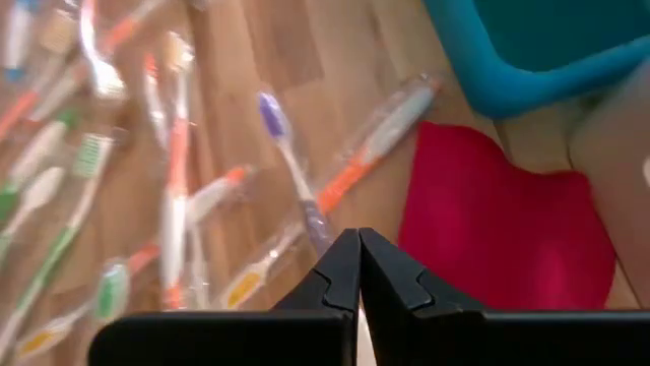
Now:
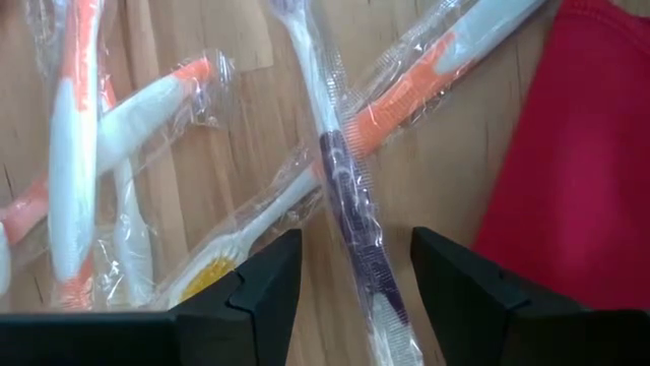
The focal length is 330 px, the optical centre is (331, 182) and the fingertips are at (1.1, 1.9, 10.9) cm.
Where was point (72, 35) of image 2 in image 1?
[171, 161]
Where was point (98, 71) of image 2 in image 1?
[184, 178]
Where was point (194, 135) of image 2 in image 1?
[234, 208]
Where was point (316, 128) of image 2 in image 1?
[298, 198]
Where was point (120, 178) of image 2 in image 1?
[194, 235]
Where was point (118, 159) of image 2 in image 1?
[193, 224]
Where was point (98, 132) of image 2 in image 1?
[184, 210]
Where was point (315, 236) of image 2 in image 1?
[304, 261]
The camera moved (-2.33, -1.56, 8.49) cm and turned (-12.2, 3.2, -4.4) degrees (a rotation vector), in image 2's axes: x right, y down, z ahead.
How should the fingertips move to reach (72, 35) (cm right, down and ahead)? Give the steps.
Same point in image 1: (171, 161)
Lens distortion: small
Without the rotation = (171, 161) rotated by (12.2, -3.2, 4.4) degrees = (145, 73)
Disparity in x = 145 - 72 = 73 px
Pixels from centre = 145 - 331 = -186 px
Depth = (focal length * move right - pixels from centre * move ahead) / disparity = (330 * (-2.33) - (-186) * 8.49) / 73 = (-768.9 - (-1579.14)) / 73 = 810.24 / 73 = 11.1 cm
Right of the camera: about -8.9 cm
Down from the camera: about -5.0 cm
Offset = (right, down, depth) - fingertips = (-8.9, -5.0, 11.1) - (1.1, 1.9, 10.9) = (-10.0, -6.9, 0.2) cm
If I closed now, would that point be between the fingertips? no
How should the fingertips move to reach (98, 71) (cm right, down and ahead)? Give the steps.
Same point in image 1: (184, 178)
Lens distortion: small
Without the rotation = (184, 178) rotated by (12.2, -3.2, 4.4) degrees = (160, 93)
Disparity in x = 160 - 98 = 62 px
Pixels from centre = 160 - 331 = -171 px
Depth = (focal length * move right - pixels from centre * move ahead) / disparity = (330 * (-2.33) - (-171) * 8.49) / 62 = (-768.9 - (-1451.79)) / 62 = 682.89 / 62 = 11.0 cm
Right of the camera: about -7.9 cm
Down from the camera: about -3.8 cm
Offset = (right, down, depth) - fingertips = (-7.9, -3.8, 11.0) - (1.1, 1.9, 10.9) = (-9.0, -5.7, 0.1) cm
If I closed now, would that point be between the fingertips? no
